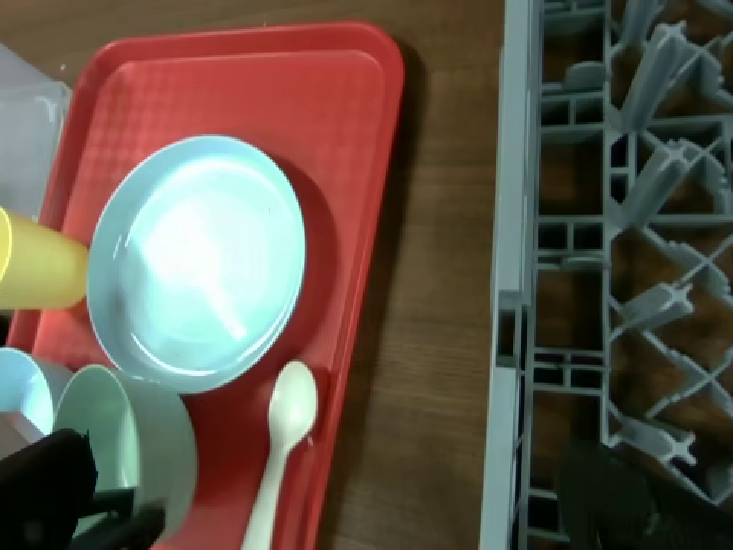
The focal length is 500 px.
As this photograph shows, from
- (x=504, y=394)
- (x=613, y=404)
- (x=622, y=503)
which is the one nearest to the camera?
(x=622, y=503)

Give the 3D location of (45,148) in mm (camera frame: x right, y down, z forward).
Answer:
(-292, -114, 421)

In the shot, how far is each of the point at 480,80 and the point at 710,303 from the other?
0.181 meters

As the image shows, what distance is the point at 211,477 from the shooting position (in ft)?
1.061

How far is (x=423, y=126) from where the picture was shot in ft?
1.077

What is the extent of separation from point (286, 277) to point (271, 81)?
0.153 meters

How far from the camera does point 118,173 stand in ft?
1.308

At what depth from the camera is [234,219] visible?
352mm

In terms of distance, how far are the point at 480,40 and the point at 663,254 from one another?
17.3 centimetres

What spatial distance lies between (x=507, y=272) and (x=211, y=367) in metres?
0.222

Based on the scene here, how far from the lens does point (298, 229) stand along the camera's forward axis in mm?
325

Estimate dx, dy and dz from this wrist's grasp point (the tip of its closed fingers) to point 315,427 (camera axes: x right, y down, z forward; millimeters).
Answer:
(-23, 60, 212)

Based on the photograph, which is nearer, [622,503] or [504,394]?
[622,503]

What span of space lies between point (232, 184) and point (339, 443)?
0.197 meters

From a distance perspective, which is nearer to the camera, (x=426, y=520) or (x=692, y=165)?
(x=692, y=165)

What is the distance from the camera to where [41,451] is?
0.247 feet

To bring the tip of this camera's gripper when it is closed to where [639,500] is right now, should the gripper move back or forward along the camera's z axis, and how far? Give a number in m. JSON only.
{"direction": "back", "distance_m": 0.020}

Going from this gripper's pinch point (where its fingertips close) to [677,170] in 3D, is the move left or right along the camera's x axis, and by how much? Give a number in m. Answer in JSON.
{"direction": "right", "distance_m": 0.125}

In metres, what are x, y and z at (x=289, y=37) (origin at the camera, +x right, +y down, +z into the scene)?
(-0.057, -0.175, 0.360)

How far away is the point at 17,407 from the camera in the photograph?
1.224ft

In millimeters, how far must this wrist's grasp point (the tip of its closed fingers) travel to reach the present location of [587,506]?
47

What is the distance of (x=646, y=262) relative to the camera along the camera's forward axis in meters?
0.272

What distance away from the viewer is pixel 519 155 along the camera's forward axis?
0.203 meters

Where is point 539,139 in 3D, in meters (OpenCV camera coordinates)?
(0.095, -0.075, 0.285)

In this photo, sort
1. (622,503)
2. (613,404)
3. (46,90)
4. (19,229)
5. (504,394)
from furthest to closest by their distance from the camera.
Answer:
(46,90)
(19,229)
(613,404)
(504,394)
(622,503)

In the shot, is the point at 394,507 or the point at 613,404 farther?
the point at 394,507

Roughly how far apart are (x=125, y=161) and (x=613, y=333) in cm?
37.5
